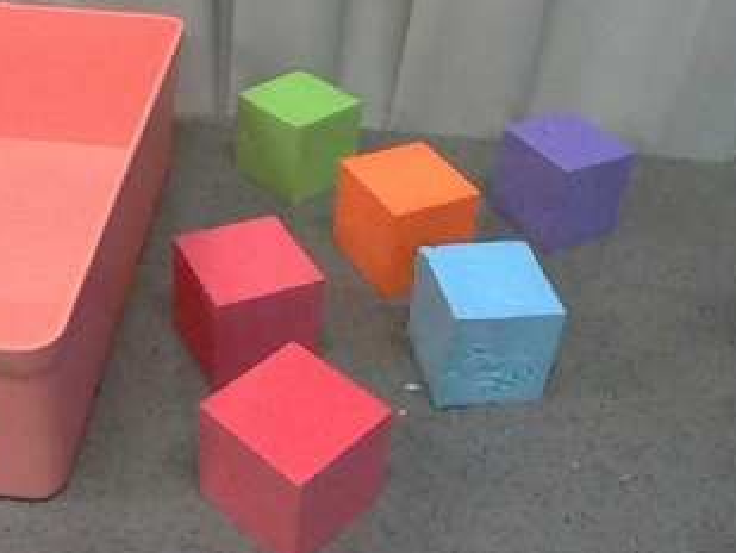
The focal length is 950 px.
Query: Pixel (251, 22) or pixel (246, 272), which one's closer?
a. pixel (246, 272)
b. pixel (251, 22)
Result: a
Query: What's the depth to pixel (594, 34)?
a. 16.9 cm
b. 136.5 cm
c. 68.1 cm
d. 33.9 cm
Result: c
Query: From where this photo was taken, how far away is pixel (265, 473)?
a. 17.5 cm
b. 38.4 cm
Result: b
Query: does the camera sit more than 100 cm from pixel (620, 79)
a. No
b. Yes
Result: a
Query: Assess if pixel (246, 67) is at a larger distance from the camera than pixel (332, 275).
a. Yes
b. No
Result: a
